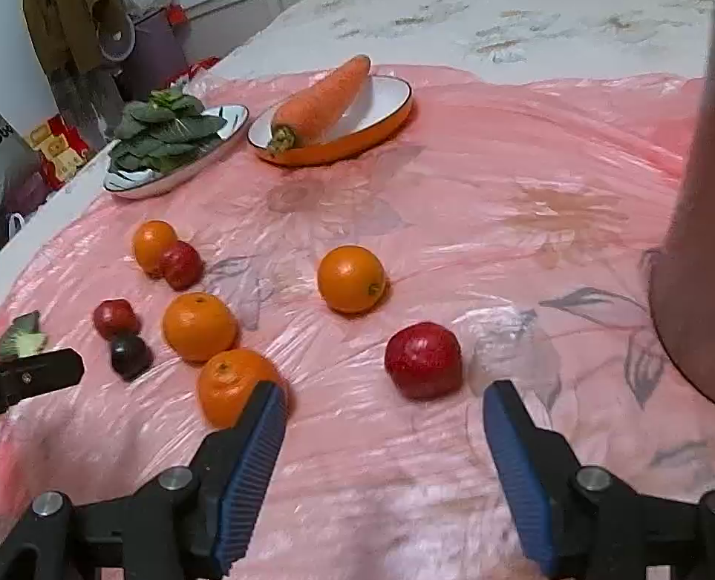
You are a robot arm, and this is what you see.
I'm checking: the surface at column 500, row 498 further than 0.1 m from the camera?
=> Yes.
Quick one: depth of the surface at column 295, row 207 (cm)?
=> Around 34.2 cm.
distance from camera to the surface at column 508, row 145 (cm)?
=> Around 32.6 cm.
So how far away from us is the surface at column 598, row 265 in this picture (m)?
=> Around 0.231 m.
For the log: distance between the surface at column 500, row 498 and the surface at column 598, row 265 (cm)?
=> Around 14.4 cm.
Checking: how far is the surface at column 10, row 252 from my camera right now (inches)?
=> Around 20.1 in.
